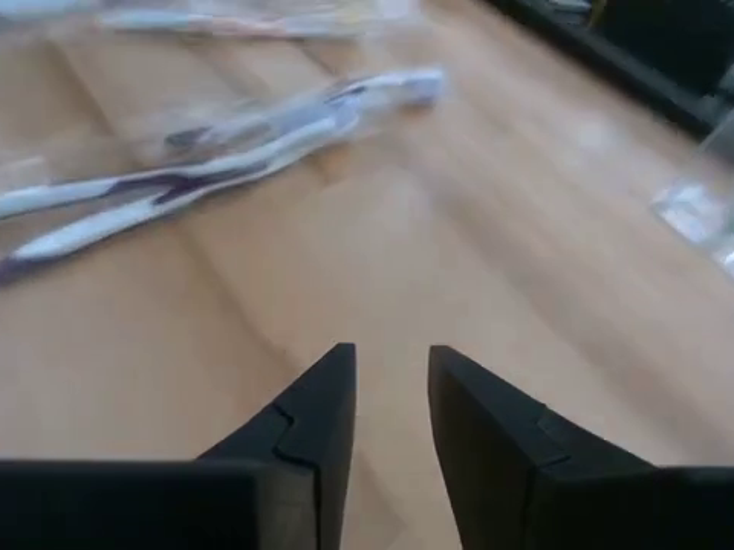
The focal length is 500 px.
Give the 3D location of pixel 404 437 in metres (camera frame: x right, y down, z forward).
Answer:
(0.013, 0.056, 0.170)

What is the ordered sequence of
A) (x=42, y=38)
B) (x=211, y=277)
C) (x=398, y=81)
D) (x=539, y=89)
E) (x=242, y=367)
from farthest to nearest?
(x=539, y=89)
(x=398, y=81)
(x=42, y=38)
(x=211, y=277)
(x=242, y=367)

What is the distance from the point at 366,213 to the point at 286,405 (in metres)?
0.173

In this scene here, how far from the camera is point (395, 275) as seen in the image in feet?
0.713

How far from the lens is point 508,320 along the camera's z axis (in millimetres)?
218

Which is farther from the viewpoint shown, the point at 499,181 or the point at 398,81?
the point at 398,81

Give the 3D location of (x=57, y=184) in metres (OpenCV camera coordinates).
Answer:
(-0.127, -0.037, 0.199)

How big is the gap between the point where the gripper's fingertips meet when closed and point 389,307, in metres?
0.096

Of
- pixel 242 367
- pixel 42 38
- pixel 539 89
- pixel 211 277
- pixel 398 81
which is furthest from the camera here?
pixel 539 89

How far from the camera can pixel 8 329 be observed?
0.157 metres

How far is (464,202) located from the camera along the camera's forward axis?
0.869ft

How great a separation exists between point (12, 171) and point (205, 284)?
9.5 centimetres

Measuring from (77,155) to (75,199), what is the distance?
0.099 feet

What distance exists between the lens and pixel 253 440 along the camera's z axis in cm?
6.2

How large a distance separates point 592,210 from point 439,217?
0.346 feet

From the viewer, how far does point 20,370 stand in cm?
15.0

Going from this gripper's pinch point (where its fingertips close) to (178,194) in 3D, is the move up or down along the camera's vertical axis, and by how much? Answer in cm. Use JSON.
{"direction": "up", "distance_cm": 5.4}

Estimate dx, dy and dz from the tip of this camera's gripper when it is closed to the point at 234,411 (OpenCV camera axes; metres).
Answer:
(-0.051, 0.025, 0.051)

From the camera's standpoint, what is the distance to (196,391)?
0.160 metres

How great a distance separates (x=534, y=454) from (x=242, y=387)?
12.2 centimetres

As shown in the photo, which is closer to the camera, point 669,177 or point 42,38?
point 42,38

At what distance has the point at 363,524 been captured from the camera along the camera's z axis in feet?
0.486

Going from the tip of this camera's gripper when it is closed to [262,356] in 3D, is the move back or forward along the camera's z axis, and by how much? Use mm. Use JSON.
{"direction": "forward", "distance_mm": 66}

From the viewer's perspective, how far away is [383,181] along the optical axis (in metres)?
0.258

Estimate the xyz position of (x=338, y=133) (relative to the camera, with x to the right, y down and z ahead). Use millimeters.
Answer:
(-16, -78, 276)

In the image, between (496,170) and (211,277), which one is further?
(496,170)

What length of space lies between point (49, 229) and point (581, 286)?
236 millimetres
